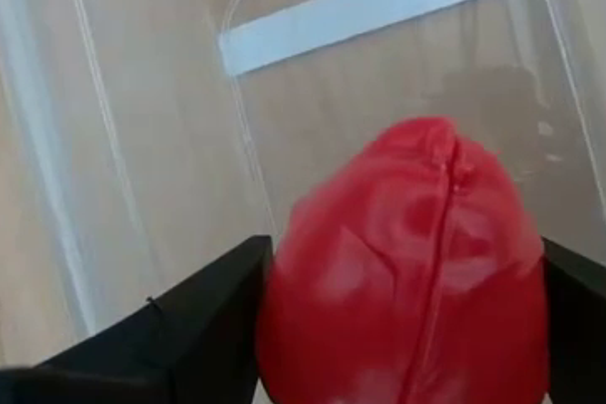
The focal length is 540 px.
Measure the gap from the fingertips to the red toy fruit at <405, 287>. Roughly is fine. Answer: 4cm
